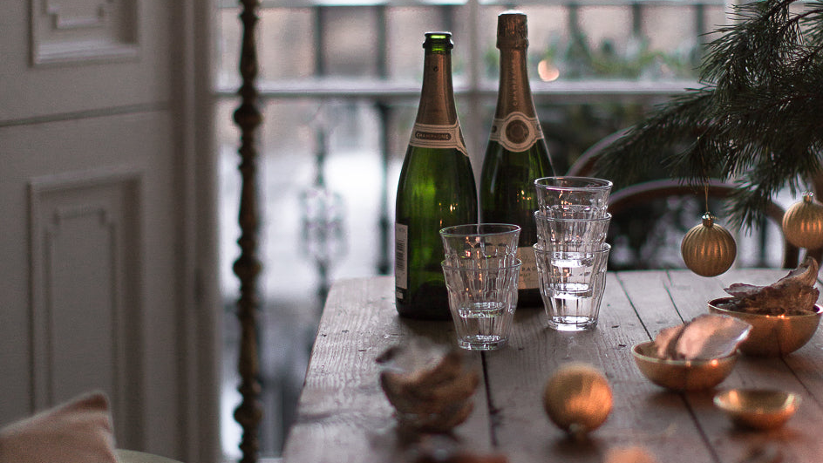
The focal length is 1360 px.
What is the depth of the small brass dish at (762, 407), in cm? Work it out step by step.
Edge pixels: (713, 402), (800, 402)
True span ≈ 7.2 cm
Span in pixels = 800 - 713 = 87 px
Depth = focal length × true span / span in pixels = 1360 × 7.2 / 87 = 112.6 cm
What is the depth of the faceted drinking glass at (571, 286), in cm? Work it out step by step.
Edge pixels: (571, 250), (571, 331)
True span ≈ 8.9 cm
Span in pixels = 331 - 250 = 81 px
Depth = focal length × true span / span in pixels = 1360 × 8.9 / 81 = 149.4 cm
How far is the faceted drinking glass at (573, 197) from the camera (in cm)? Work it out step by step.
Edge pixels: (534, 184), (612, 184)
True span ≈ 8.6 cm
Span in pixels = 612 - 534 = 78 px
Depth = focal length × true span / span in pixels = 1360 × 8.6 / 78 = 149.9 cm
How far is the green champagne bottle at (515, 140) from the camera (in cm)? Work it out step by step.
Edge pixels: (504, 13), (537, 303)
True span ≈ 34.9 cm
Span in pixels = √((537 - 504)² + (303 - 13)²) = 292 px
Depth = focal length × true span / span in pixels = 1360 × 34.9 / 292 = 162.5 cm
